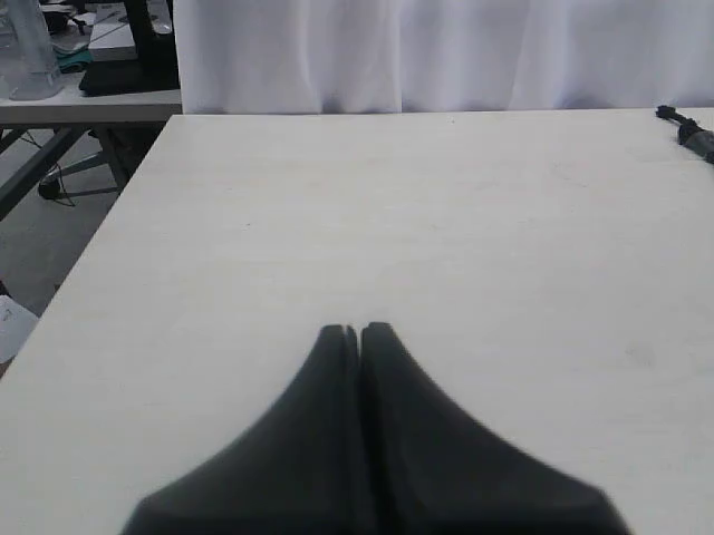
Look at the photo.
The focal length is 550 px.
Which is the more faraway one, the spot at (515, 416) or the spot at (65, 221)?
the spot at (65, 221)
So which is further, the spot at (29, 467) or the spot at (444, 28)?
the spot at (444, 28)
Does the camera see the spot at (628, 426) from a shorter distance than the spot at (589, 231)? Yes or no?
yes
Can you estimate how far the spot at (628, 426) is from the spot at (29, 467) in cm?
32.5 centimetres
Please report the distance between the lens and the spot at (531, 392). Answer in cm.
32.9 centimetres
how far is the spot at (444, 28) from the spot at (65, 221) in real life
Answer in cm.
160.8 centimetres
